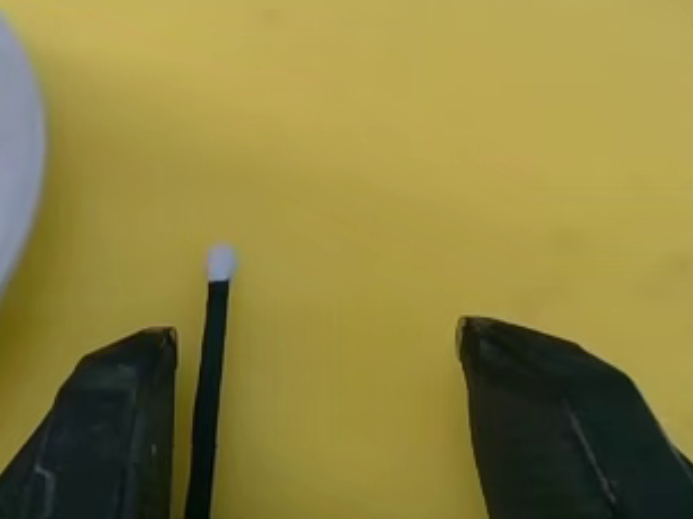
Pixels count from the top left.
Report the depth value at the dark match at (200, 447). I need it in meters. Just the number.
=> 0.101
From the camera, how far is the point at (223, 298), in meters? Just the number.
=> 0.114
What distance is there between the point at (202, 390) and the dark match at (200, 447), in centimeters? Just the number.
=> 0.7
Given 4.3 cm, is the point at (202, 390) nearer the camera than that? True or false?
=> False
